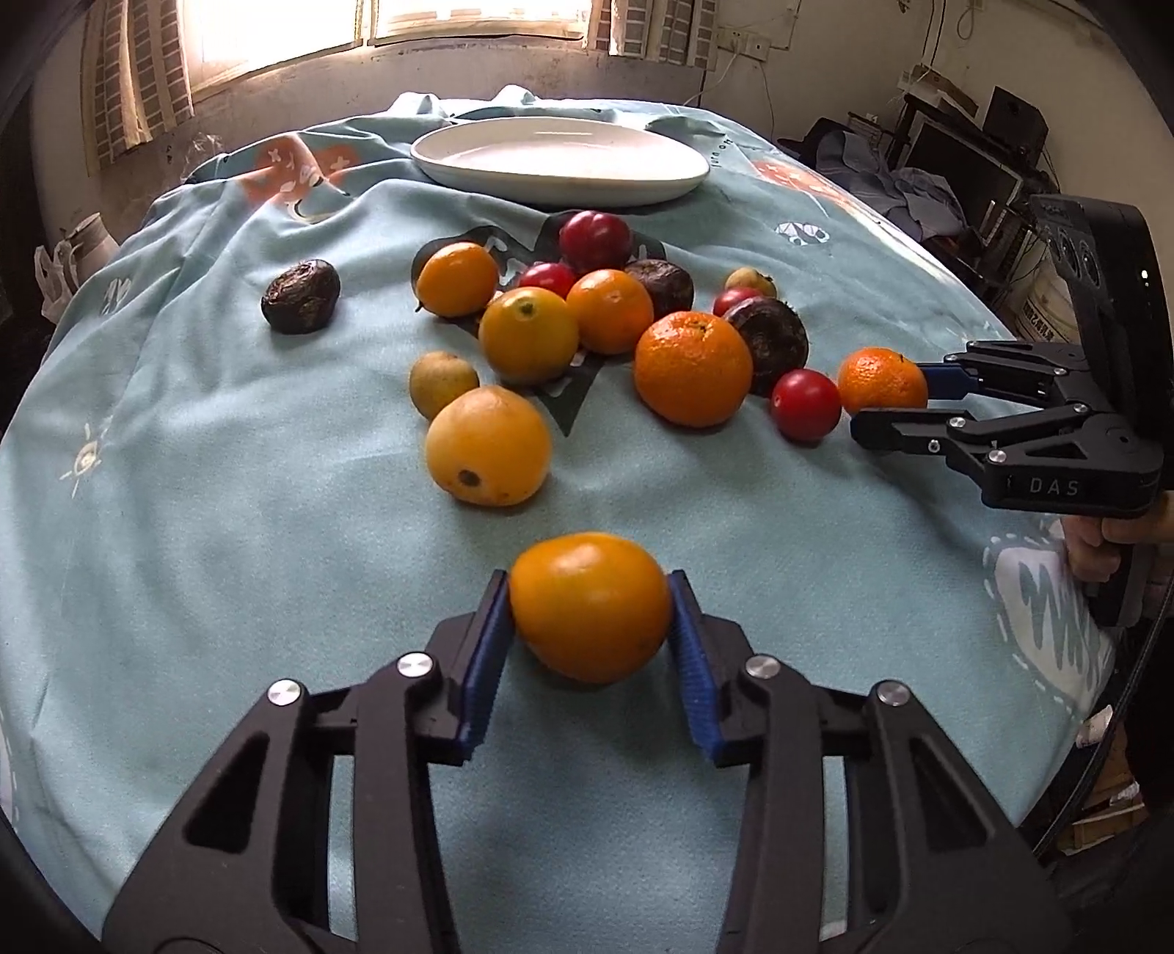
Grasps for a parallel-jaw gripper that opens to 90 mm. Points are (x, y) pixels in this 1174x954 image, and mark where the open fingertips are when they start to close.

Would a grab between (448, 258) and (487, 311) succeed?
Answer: Yes

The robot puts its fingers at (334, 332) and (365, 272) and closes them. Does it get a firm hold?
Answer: No

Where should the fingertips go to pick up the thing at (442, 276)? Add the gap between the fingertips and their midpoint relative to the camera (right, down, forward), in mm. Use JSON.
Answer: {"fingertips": [[387, 309], [518, 259]], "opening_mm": 72, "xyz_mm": [-63, -87, 195]}

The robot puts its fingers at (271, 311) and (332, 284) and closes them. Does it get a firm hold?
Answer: No

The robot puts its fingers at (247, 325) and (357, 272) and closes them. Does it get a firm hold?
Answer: Yes

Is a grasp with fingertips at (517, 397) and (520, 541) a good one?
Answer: Yes

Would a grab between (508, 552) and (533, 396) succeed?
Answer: Yes

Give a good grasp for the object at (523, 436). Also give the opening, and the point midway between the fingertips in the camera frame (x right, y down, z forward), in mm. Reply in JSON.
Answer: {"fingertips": [[408, 457], [572, 454]], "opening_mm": 54, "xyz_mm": [-32, -3, 143]}

